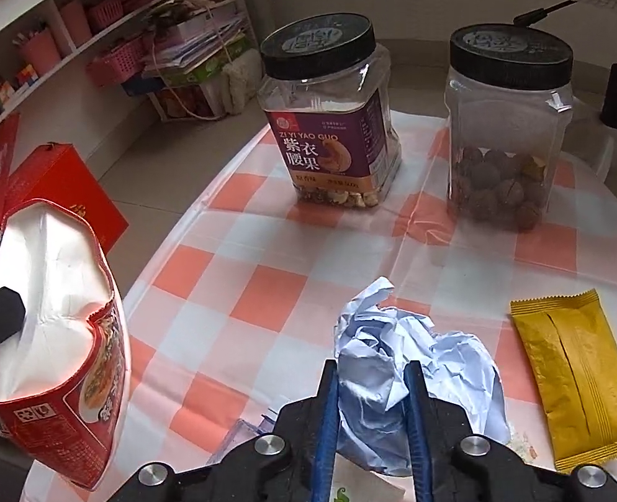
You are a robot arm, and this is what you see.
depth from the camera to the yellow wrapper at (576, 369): 195 mm
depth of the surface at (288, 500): 64 mm
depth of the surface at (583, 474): 53 mm
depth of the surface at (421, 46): 1044 mm
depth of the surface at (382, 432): 106 mm
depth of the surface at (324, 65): 256 mm
